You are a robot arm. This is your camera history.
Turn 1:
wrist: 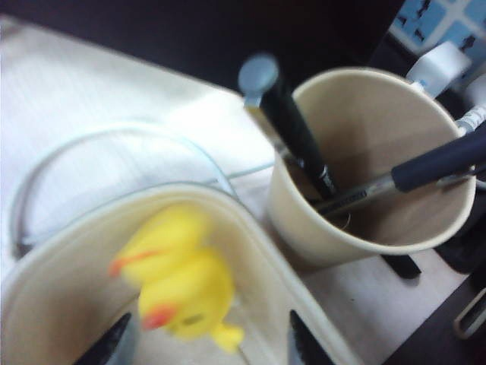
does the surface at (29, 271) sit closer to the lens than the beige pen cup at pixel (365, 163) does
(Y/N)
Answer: Y
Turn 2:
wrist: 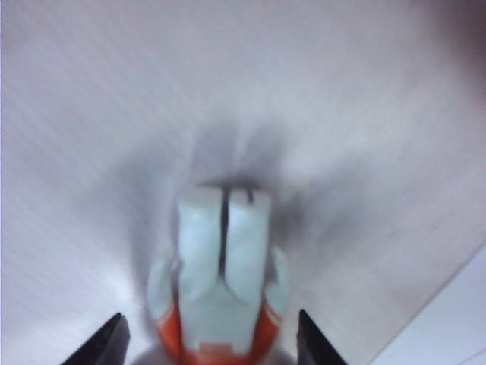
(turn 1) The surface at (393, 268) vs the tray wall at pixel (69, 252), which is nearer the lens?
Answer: The tray wall at pixel (69, 252) is nearer.
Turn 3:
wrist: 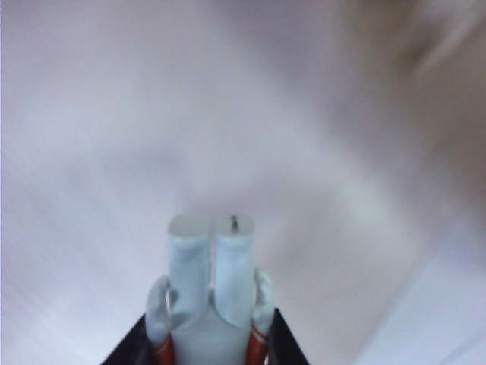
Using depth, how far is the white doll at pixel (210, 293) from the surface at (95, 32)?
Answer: approx 9.2 cm
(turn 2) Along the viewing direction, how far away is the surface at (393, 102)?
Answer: Approximately 8.5 cm.
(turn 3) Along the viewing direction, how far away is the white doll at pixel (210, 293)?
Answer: Roughly 9.1 cm.
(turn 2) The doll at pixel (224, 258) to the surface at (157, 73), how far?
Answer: My estimate is 5.0 cm.
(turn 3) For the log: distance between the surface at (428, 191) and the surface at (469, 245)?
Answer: Around 3.3 cm, point to point.
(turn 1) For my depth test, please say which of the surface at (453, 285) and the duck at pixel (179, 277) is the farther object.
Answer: The surface at (453, 285) lies farther out.
